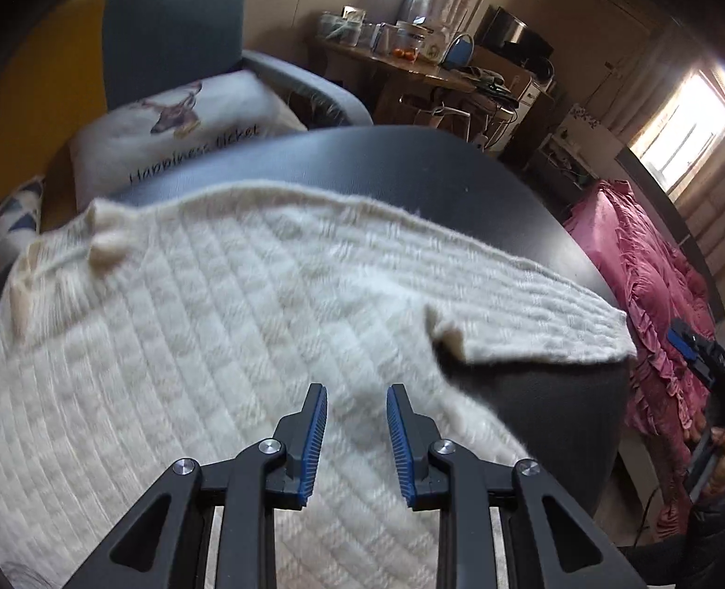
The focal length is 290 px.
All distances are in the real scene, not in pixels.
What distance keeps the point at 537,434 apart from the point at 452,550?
215mm

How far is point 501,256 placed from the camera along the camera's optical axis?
0.286m

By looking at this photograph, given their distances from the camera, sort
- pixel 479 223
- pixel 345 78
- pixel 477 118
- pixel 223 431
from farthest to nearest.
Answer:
pixel 477 118 → pixel 345 78 → pixel 479 223 → pixel 223 431

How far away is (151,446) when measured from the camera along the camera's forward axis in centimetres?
10.7

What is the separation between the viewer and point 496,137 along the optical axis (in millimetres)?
1541

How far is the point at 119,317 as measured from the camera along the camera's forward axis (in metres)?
0.138

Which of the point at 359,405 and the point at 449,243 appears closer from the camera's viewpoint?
the point at 359,405

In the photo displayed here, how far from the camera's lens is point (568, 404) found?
0.218 m

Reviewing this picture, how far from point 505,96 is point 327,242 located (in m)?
1.638

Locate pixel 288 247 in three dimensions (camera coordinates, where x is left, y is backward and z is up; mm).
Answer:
(53, -199, 34)

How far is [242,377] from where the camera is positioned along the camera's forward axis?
0.468 feet

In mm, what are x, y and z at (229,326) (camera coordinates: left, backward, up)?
(78, -155, -18)

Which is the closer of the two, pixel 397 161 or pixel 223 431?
pixel 223 431

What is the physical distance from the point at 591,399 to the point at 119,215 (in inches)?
19.32

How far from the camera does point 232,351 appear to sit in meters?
0.149

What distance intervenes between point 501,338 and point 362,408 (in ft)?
0.451

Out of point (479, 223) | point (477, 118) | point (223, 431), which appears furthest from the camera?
point (477, 118)

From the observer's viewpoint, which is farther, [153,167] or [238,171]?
[153,167]

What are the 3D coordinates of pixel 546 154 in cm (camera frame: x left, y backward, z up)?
(-152.8, -183.2, 120.2)

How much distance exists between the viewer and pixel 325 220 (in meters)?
0.223

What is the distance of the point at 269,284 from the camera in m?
0.177

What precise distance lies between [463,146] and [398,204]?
0.281m

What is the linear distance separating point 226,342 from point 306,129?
589 millimetres
